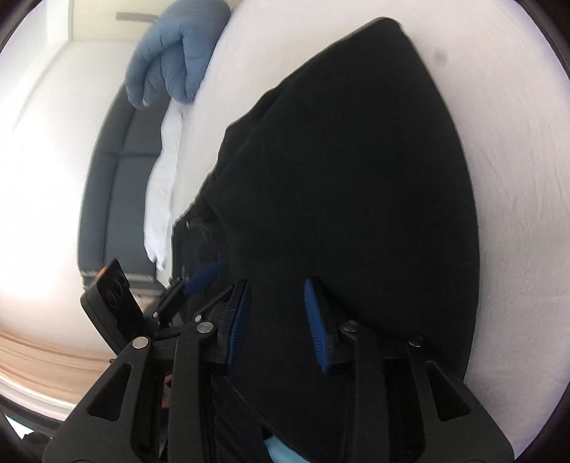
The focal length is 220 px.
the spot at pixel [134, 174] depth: 1341 mm.
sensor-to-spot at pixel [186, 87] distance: 793 mm.
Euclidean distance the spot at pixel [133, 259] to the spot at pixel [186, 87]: 1202 mm.
